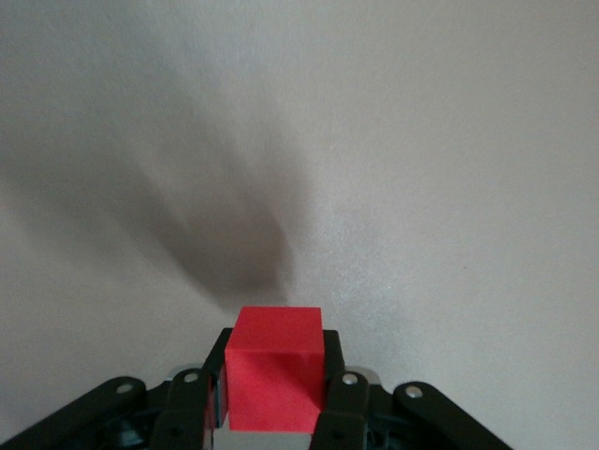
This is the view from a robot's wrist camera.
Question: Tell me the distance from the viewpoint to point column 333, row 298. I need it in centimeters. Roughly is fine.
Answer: Its depth is about 21 cm.

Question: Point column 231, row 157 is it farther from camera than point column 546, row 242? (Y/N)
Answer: N.

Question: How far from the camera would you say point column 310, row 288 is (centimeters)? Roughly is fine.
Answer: Maybe 21 cm.

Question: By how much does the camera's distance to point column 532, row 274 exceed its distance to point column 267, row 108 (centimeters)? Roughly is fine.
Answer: Approximately 4 cm.

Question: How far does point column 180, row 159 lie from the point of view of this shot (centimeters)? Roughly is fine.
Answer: That's 18 cm.

